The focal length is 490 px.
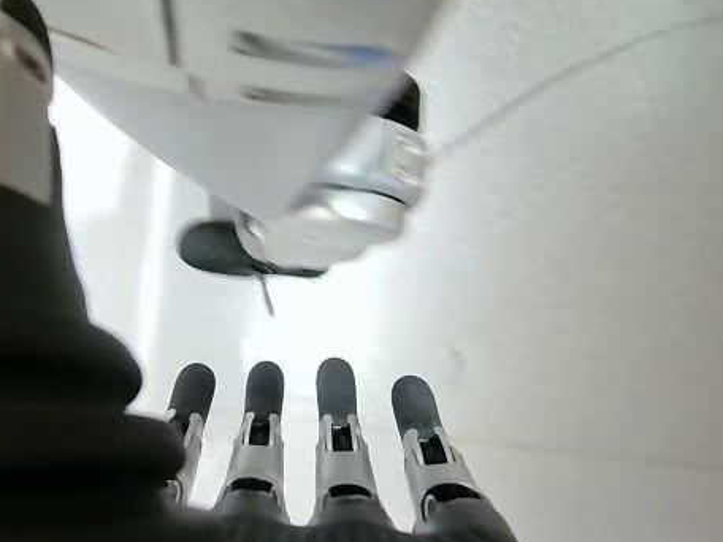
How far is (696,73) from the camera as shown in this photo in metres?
0.66

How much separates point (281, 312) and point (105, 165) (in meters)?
0.26

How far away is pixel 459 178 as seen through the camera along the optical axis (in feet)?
2.05

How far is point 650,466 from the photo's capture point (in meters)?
0.67

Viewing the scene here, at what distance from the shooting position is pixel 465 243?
0.63m

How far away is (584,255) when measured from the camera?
652 mm

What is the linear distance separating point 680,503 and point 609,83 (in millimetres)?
508

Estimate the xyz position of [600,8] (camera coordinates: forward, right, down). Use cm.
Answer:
(63.5, 26.2, -29.6)

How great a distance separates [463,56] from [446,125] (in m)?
0.08

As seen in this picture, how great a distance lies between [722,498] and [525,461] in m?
0.24

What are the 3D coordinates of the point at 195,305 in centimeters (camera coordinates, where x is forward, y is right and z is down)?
(57.1, -19.9, 4.1)

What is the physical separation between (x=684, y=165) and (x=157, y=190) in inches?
24.00

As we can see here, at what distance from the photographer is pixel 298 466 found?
1.996ft

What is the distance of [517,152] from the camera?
2.079 feet

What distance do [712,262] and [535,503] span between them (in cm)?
35.3

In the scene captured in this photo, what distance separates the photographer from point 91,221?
53.0 cm

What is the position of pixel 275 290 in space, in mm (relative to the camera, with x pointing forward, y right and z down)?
(589, -105, 25)

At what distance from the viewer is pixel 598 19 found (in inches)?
25.04
